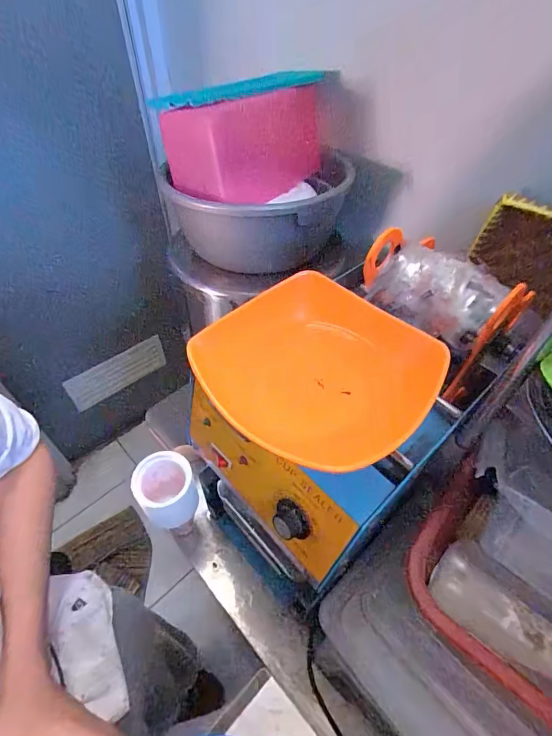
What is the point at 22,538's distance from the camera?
0.967 feet

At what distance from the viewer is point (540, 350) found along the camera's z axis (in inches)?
10.77

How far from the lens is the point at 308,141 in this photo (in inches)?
21.71

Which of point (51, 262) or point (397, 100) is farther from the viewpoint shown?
point (51, 262)

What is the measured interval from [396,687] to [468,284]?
1.249 ft

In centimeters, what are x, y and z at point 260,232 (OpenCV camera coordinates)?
(-2.2, -19.4, 54.8)

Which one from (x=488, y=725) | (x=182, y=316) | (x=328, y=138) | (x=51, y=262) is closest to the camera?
(x=488, y=725)

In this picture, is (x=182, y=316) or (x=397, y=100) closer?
(x=397, y=100)

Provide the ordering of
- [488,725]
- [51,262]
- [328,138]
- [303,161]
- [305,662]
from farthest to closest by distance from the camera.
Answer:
1. [51,262]
2. [303,161]
3. [328,138]
4. [305,662]
5. [488,725]

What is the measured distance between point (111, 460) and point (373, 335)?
125.6 cm

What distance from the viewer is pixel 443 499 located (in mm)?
344

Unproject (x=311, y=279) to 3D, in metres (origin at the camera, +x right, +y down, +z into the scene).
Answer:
(0.032, -0.080, 0.344)

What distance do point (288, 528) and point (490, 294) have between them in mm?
294

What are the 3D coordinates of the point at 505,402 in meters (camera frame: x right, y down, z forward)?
(0.184, 0.028, 0.307)

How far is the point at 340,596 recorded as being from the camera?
376 millimetres

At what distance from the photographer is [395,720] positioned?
0.336 meters

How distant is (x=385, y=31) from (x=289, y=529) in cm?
44.0

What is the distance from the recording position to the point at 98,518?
1.265 m

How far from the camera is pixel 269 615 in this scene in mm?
514

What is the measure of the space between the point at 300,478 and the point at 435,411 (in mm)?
140

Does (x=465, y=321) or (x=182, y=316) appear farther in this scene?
(x=182, y=316)

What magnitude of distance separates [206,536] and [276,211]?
477mm

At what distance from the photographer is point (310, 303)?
13.83 inches
